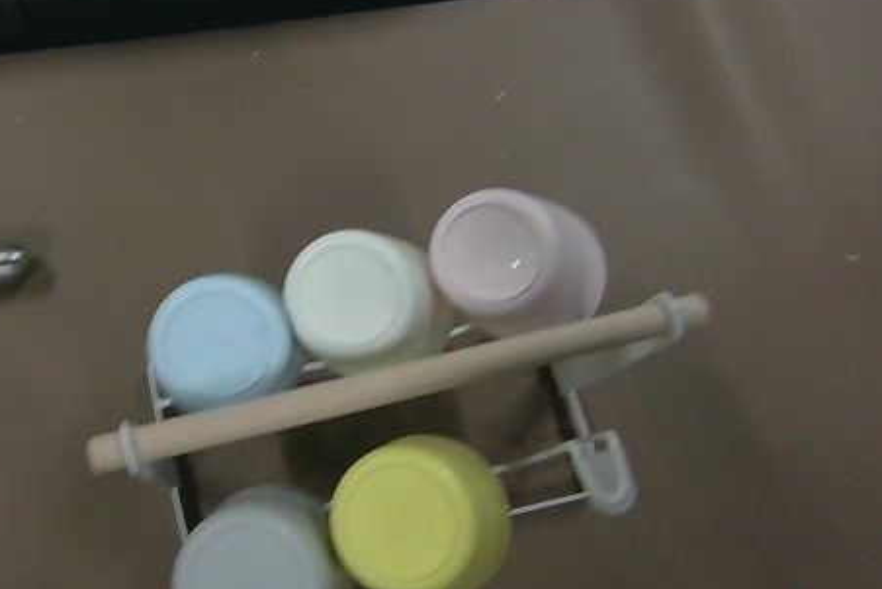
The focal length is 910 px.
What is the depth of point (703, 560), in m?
0.508
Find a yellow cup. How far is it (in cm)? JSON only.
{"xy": [419, 509], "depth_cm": 35.6}
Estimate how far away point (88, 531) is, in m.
0.497
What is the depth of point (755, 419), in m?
0.543
